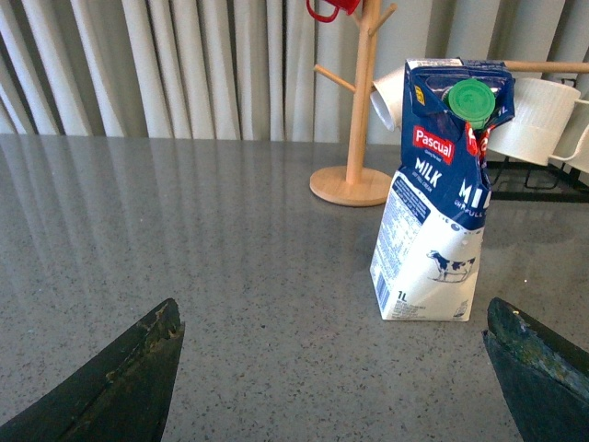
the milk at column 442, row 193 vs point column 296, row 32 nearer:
the milk at column 442, row 193
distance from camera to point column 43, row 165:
59.5 centimeters
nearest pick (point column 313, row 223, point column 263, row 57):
point column 313, row 223
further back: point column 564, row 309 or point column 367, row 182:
point column 367, row 182
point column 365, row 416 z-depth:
23.1 centimeters
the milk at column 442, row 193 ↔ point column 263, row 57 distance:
52.8 centimeters
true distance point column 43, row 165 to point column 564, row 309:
72.8 centimeters
